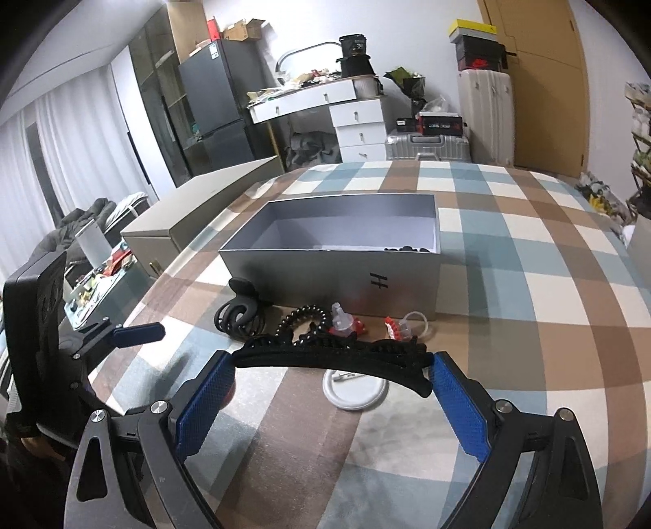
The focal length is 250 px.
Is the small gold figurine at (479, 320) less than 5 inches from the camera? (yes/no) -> The camera can't see the small gold figurine from here.
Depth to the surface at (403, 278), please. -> ~6.4 inches
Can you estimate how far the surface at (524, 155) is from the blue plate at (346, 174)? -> There isn't a blue plate in this view.
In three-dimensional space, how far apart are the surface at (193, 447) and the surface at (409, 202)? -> ~9.3 inches
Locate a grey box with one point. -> (378, 280)
